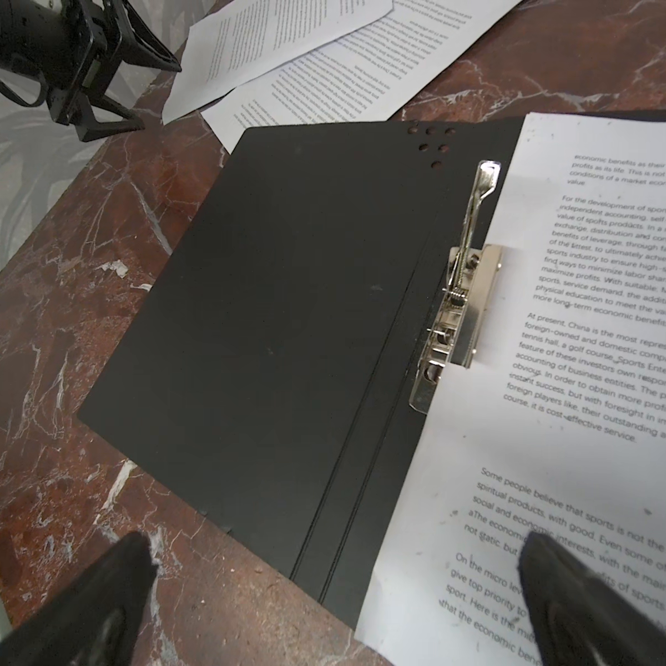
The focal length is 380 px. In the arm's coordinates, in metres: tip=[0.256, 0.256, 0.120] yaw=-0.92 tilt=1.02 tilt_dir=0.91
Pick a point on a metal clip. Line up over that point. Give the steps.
Metal clip: at (473, 265)
Spot straight below the gripper: (415, 550)
Offset right in the picture: about 0.052 m
Offset up in the picture: about 0.135 m
Picture right, in the arm's axes = (cos(yaw), sin(yaw)) = (cos(-0.92), sin(-0.92)) = (0.606, -0.796)
Picture up, in the arm's axes = (-sin(yaw), cos(yaw)) = (0.796, 0.606)
Move = offset right * picture right + offset up * picture up = 0.052 * (0.606, -0.796) + 0.135 * (0.796, 0.606) = (0.139, 0.040) m
New position = tip + move = (0.256, 0.256) + (0.139, 0.040) = (0.395, 0.296) m
Length of the move = sqrt(0.139^2 + 0.040^2) = 0.145 m
Lined up to begin with (within 0.02 m)? 0.145 >= 0.02, so no
